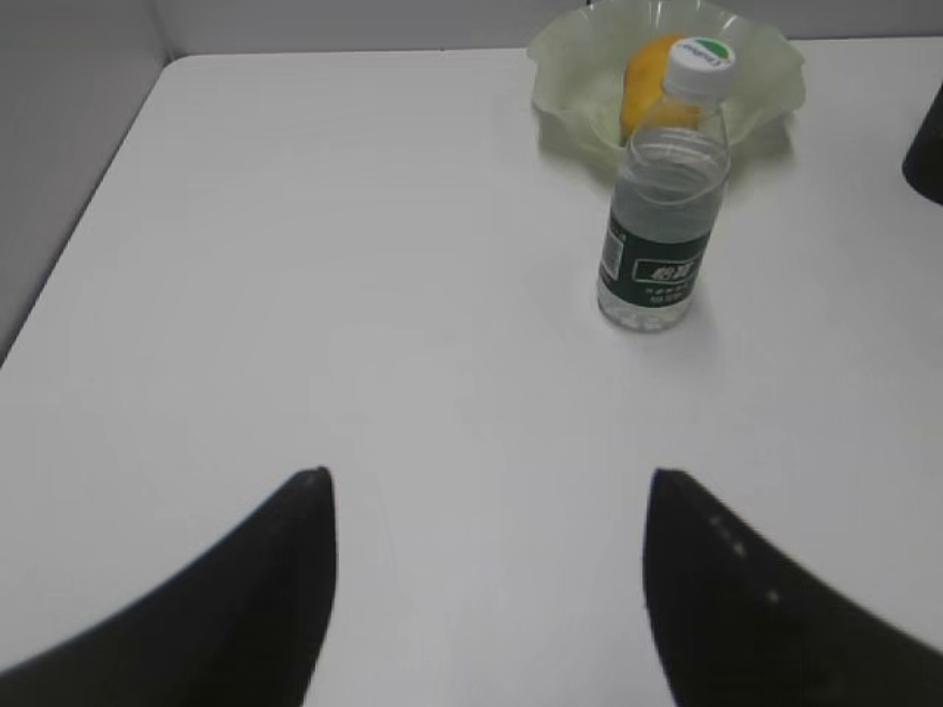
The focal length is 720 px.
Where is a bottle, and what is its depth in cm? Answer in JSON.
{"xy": [675, 161], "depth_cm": 36.2}
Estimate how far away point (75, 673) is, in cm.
6.5
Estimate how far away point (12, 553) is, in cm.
36.1
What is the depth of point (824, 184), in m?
0.540
